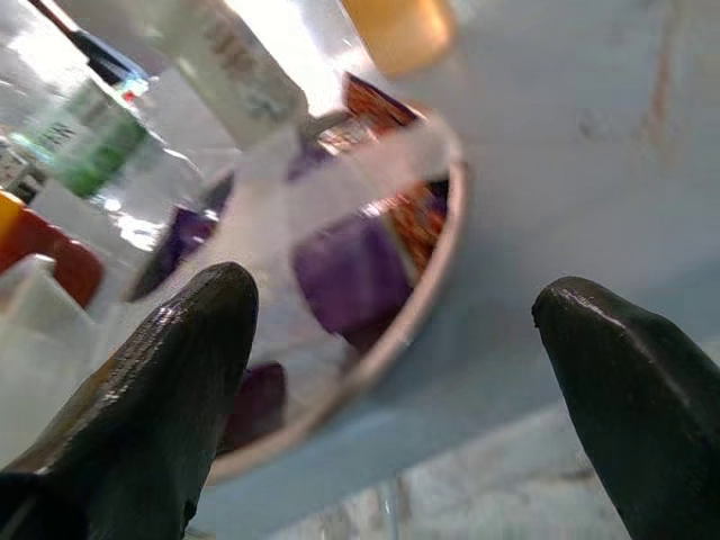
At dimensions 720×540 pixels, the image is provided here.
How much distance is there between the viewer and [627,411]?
71 mm

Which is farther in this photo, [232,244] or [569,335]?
[232,244]

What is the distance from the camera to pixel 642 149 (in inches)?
5.53

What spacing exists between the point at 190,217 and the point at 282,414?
0.111 metres

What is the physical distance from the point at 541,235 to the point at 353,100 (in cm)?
8.8

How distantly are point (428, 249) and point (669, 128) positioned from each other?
88 millimetres

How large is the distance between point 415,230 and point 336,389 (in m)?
0.046

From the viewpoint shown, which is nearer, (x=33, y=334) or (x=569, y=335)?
(x=569, y=335)

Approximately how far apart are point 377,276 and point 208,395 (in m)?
0.059

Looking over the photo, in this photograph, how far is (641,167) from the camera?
0.137 m

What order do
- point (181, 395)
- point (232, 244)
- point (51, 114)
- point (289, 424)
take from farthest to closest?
point (51, 114), point (232, 244), point (289, 424), point (181, 395)

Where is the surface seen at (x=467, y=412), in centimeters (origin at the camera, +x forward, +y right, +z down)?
(12.4, 2.9, 4.0)

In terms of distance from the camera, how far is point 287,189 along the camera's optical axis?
0.527 ft

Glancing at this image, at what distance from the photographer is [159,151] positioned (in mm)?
251

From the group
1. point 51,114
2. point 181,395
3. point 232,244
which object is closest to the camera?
point 181,395

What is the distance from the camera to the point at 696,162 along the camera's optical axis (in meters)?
0.128

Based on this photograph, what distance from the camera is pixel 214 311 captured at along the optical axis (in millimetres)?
79

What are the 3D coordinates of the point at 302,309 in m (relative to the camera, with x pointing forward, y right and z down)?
(0.127, -0.016, 0.012)

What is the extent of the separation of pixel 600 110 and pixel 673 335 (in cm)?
11.8

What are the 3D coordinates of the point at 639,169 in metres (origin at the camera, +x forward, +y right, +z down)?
(0.137, 0.084, -0.029)

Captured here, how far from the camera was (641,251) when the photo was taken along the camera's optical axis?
0.394 ft

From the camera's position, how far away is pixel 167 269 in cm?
18.8

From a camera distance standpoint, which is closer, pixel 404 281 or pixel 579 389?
pixel 579 389
